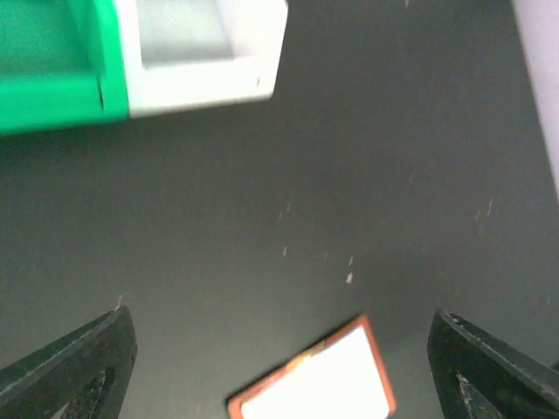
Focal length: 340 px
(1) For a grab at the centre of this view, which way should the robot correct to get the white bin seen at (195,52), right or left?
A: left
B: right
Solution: A
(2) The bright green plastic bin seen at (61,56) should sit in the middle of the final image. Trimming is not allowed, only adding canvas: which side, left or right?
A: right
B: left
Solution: B
